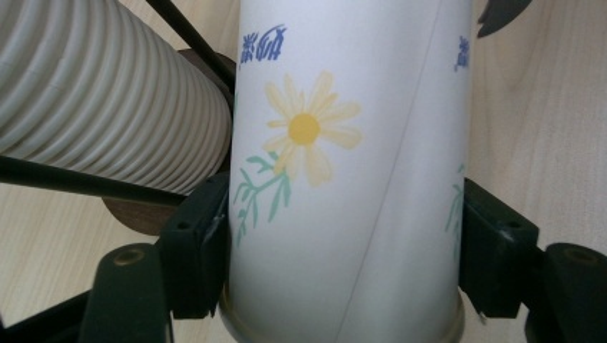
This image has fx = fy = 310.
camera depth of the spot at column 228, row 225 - 80mm.
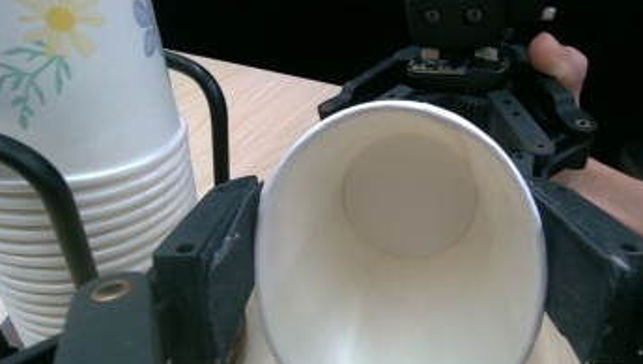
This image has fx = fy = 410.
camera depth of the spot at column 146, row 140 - 131mm.
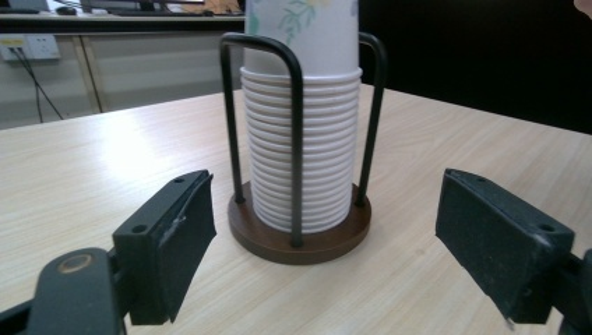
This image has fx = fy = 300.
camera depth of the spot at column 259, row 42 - 143mm.
